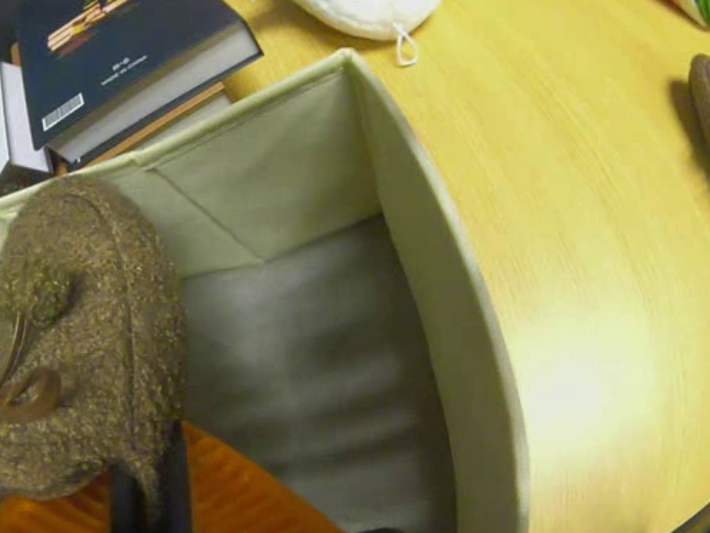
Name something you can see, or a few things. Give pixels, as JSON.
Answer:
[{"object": "brown fuzzy shoe", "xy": [85, 337]}, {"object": "open cream storage box", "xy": [456, 309]}]

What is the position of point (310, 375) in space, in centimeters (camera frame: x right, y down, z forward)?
(-2.4, 7.7, 28.7)

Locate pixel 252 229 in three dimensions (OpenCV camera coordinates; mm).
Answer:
(-58, -24, 259)

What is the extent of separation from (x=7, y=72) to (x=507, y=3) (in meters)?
0.466

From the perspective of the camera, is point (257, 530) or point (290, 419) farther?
point (290, 419)

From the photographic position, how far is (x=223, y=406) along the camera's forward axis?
0.289m

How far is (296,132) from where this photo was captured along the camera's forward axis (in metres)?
0.188

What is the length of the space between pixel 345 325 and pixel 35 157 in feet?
0.799

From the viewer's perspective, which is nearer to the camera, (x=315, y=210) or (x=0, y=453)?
(x=0, y=453)

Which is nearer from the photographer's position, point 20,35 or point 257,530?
point 257,530

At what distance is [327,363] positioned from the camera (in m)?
0.287

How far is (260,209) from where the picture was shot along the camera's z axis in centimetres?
24.1

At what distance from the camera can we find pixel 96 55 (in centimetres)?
26.0

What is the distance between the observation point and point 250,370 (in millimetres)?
293

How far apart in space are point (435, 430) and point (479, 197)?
171mm

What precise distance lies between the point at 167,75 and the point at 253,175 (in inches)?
4.64

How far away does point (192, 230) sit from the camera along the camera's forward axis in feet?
0.789

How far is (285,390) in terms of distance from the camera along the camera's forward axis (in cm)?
28.7
